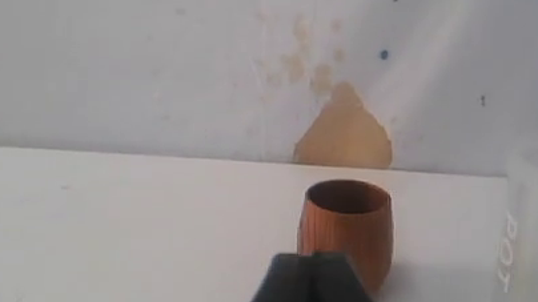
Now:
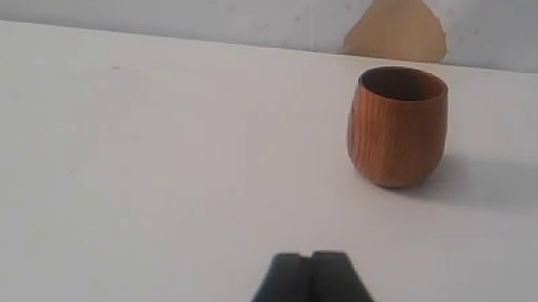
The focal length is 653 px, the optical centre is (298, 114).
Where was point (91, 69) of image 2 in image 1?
[40, 188]
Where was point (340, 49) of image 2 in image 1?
[290, 158]
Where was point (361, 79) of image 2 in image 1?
[308, 193]
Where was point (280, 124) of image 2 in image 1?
[231, 237]
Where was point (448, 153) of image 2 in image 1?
[396, 261]
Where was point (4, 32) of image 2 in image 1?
out of view
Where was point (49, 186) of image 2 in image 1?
out of view
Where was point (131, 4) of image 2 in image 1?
[83, 121]
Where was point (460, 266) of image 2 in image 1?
out of view
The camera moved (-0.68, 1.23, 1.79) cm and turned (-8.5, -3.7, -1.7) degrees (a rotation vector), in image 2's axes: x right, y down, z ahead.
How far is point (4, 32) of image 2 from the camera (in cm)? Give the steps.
In image 1: out of view, so can't triangulate
Depth ~ 69.7 cm
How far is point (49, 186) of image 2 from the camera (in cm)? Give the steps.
In image 1: out of view, so can't triangulate
Depth ~ 45.6 cm
